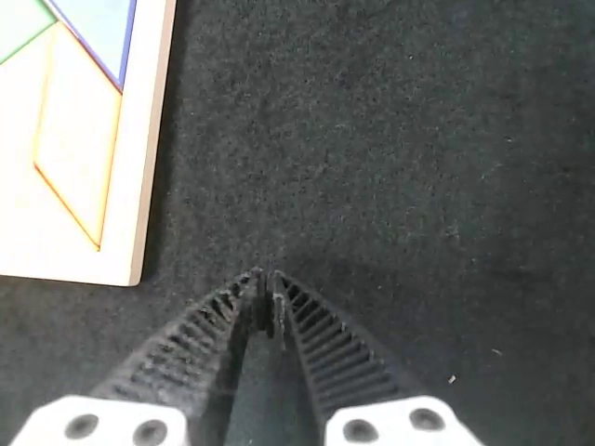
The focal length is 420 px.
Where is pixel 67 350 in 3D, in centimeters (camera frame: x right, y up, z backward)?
(-7.4, -4.4, -13.9)

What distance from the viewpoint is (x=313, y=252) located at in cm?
13.7

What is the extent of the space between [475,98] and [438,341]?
0.258 ft

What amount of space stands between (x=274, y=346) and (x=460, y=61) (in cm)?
11.1

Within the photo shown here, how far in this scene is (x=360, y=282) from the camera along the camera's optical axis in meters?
0.14

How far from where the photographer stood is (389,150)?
0.14 metres

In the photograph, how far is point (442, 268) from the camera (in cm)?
13.4

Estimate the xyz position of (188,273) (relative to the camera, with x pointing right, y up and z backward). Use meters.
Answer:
(-0.034, -0.019, -0.139)

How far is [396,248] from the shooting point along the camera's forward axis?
13.6 centimetres

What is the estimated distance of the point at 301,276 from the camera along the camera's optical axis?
0.14 m

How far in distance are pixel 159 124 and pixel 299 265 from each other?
67mm

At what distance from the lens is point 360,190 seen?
138 mm

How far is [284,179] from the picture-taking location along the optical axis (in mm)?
140

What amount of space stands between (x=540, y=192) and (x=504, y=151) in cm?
1.7

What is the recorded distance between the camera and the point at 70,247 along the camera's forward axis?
13.8cm

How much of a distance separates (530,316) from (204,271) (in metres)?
0.10

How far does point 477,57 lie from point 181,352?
5.00 inches

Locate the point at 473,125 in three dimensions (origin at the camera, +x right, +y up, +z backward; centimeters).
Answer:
(5.9, 2.9, -13.7)
